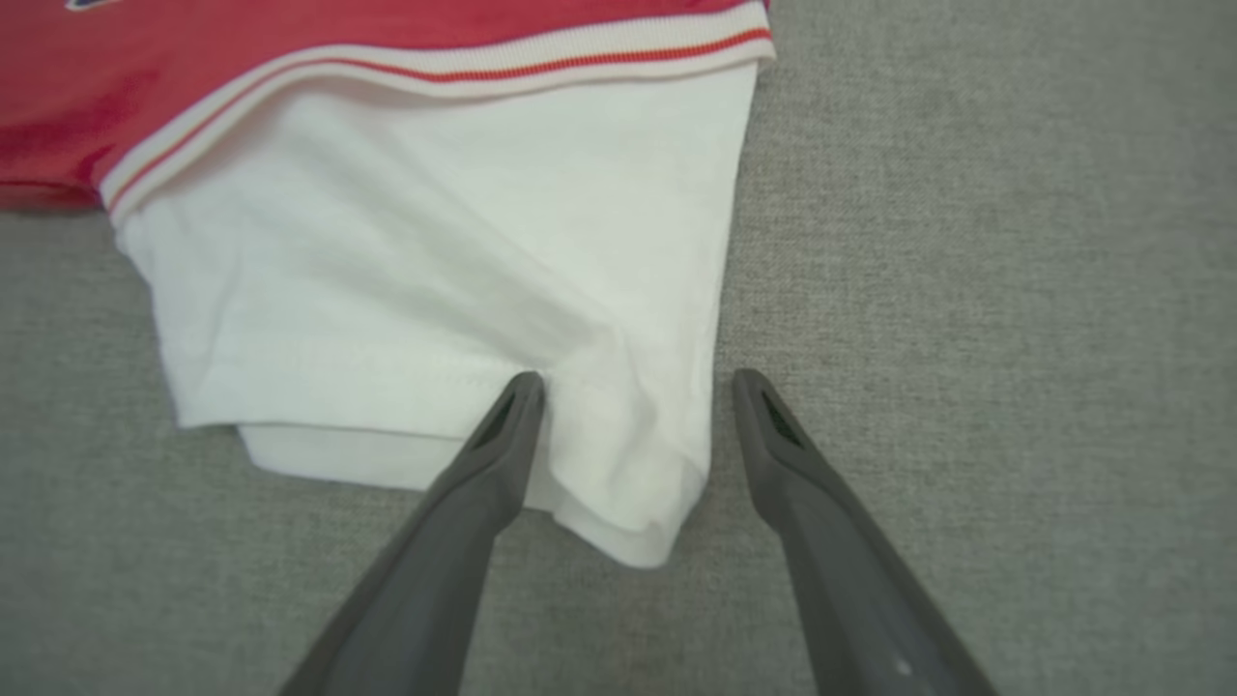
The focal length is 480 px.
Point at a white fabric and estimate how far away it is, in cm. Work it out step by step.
Position in the image: (406, 247)
Edge pixels: (120, 246), (716, 317)
Size in pixels = sqrt((716 - 120)^2 + (317 - 246)^2) = 600 px
True size ≈ 13.1 cm
Depth = focal length * true size / size in pixels = 480 * 13.1 / 600 = 10.5 cm
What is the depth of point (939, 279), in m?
0.11
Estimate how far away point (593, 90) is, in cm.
11.5
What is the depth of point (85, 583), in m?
0.10
